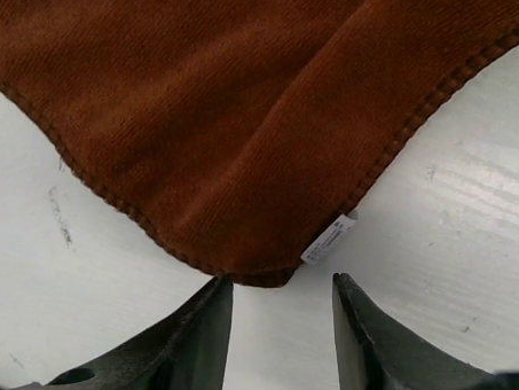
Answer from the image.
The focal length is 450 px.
Compared with the jaws, the brown towel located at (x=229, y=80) is off to the left.
For the fingertips to be even with the brown towel, the arm must advance 3.5 cm.
